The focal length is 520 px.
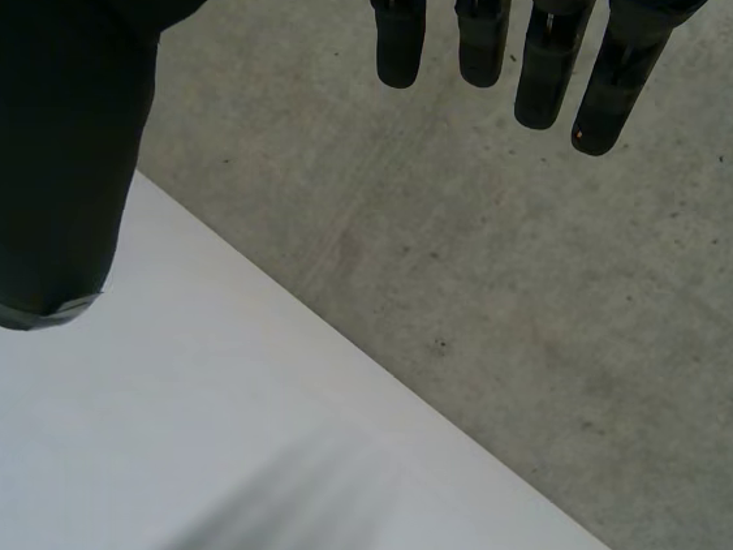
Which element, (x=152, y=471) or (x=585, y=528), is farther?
(x=585, y=528)

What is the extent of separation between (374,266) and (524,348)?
224mm

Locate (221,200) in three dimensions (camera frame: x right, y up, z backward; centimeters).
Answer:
(-22.0, 11.4, -78.5)

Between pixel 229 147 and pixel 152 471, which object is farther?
pixel 229 147

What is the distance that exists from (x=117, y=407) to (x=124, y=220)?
34.2 cm

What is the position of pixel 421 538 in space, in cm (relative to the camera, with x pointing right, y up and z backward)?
(4.6, -22.2, -43.1)

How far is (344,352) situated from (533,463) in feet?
0.916

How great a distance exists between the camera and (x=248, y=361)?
51.9cm

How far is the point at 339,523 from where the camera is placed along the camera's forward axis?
0.394 metres

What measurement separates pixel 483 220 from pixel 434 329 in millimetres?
156

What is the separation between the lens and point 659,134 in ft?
1.883

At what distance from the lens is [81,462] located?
1.033 ft

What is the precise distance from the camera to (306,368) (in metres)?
0.580

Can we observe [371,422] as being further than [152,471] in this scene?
Yes

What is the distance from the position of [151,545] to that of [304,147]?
1.811 ft

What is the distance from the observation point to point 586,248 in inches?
23.99

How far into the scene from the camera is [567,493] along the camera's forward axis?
63.6 centimetres

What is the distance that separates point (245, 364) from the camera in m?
0.511

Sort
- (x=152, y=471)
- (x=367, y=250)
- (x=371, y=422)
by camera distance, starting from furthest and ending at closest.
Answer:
1. (x=367, y=250)
2. (x=371, y=422)
3. (x=152, y=471)

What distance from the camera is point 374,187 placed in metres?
0.699

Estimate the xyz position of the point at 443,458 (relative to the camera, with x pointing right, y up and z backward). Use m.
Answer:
(0.087, -0.207, -0.579)

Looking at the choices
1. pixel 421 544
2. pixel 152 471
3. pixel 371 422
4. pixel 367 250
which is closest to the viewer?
pixel 152 471

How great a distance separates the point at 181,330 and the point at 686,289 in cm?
55.1
